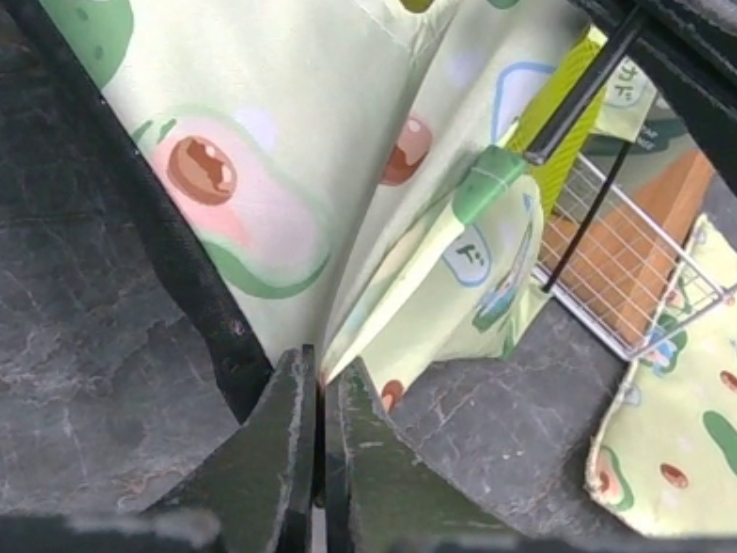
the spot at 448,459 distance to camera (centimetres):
41.4
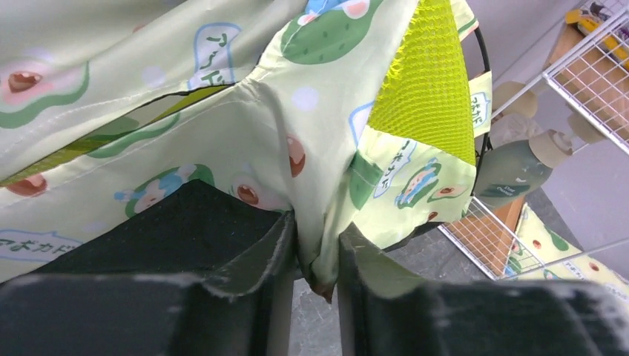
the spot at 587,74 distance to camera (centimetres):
30.0
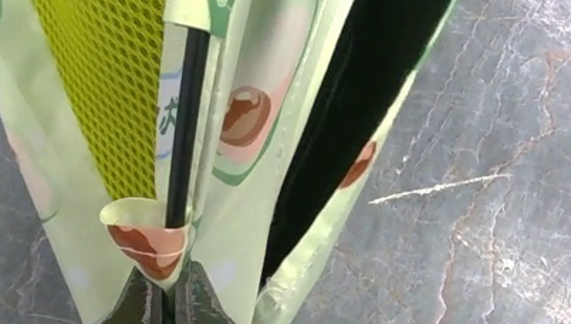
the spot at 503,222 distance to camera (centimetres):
31.0
